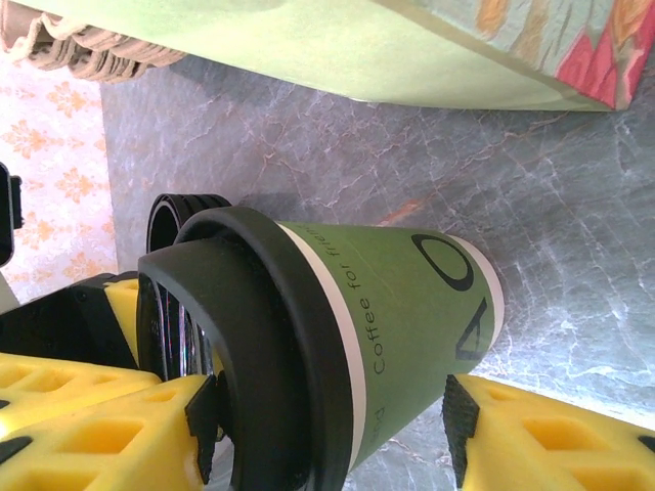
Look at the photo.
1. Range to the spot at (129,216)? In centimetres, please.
55.0 cm
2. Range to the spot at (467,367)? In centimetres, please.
13.8 cm
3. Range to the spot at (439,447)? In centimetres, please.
19.3 cm
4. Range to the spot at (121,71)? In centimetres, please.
33.9 cm
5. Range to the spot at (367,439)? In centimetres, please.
9.3 cm
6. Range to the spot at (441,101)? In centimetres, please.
12.5 cm
